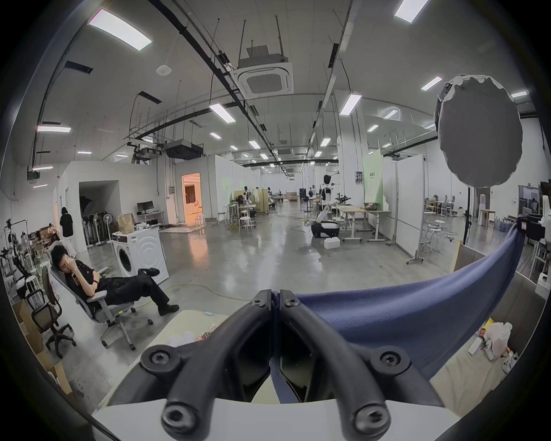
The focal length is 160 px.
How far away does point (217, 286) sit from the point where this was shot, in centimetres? About 203.2cm
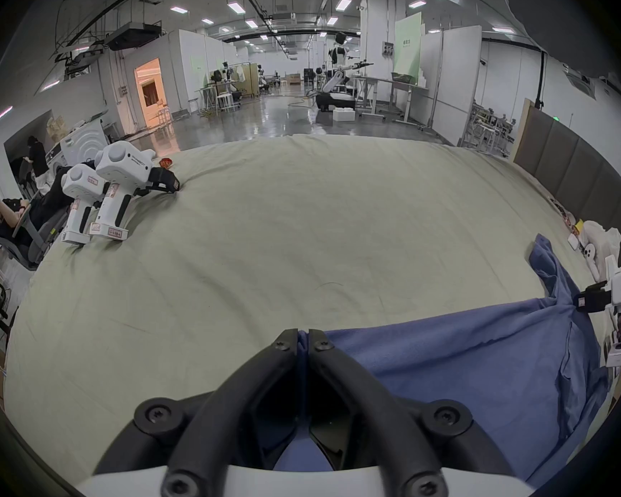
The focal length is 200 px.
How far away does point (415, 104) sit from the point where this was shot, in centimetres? About 276.5cm
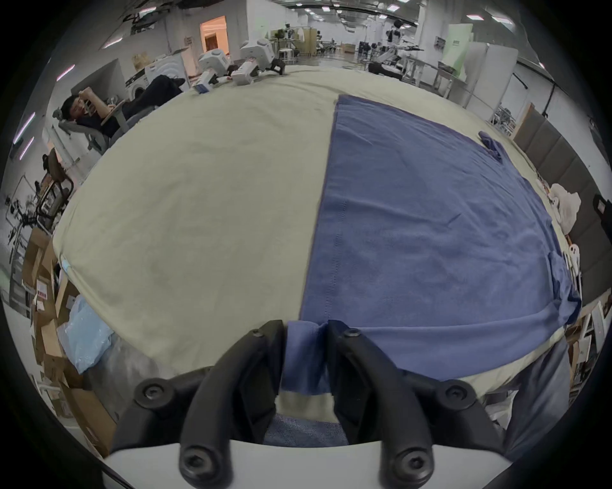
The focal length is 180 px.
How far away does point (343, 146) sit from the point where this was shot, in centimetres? About 19.8cm
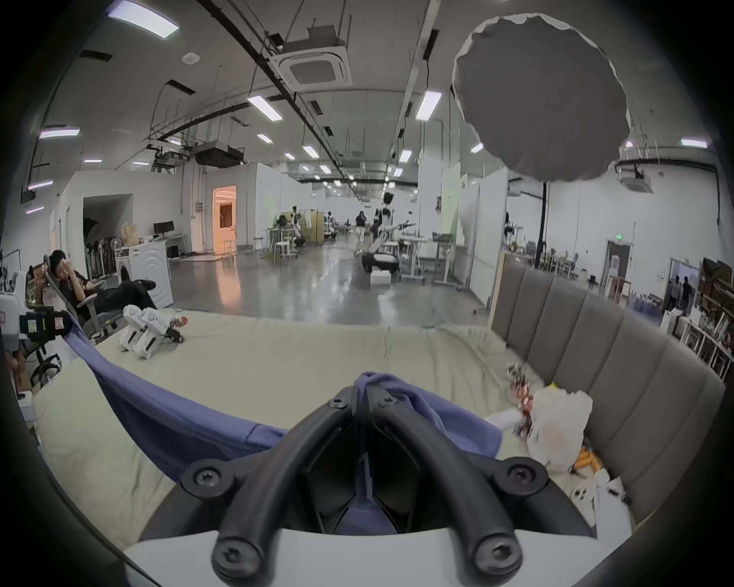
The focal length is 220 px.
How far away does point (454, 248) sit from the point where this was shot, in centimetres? About 381.4cm
